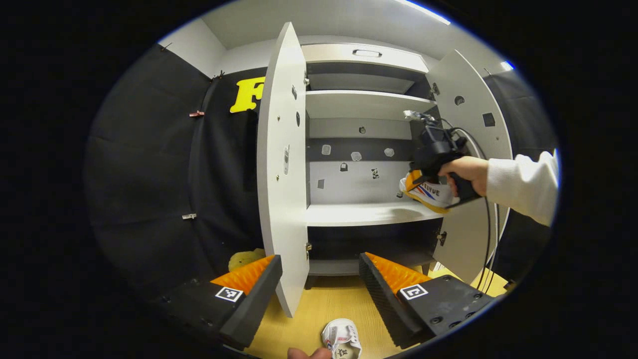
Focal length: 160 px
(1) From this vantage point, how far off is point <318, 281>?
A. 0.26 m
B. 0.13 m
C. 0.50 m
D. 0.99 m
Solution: C. 0.50 m
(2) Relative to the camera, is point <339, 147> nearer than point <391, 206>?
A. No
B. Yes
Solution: A. No
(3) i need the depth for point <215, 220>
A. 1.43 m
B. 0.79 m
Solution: B. 0.79 m
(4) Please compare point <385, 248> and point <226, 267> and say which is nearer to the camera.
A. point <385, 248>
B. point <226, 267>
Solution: A. point <385, 248>
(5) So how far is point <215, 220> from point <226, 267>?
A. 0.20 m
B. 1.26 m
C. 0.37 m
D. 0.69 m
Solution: C. 0.37 m
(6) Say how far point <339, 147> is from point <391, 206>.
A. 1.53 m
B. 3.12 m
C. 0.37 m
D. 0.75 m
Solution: C. 0.37 m
